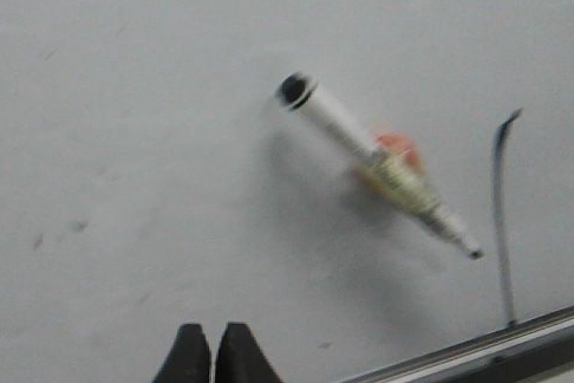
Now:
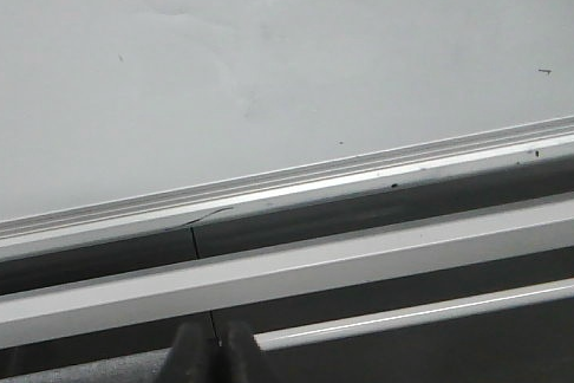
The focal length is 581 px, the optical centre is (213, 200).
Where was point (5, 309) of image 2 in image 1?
out of view
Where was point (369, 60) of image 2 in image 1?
hidden
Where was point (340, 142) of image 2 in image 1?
out of view
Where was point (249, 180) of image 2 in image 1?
out of view
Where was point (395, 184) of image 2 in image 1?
out of view
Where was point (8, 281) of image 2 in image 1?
out of view
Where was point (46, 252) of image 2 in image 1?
out of view
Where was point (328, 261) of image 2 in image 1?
out of view
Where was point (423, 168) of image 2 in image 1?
out of view
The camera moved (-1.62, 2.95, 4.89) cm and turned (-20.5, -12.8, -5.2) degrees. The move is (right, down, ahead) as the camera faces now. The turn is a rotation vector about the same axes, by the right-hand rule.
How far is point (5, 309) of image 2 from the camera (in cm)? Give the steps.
Match in image 1: out of view, so can't triangulate
Estimated depth ≈ 28.8 cm
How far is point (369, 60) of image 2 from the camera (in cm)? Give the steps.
Match in image 1: hidden, so can't triangulate
Estimated depth ≈ 22.9 cm
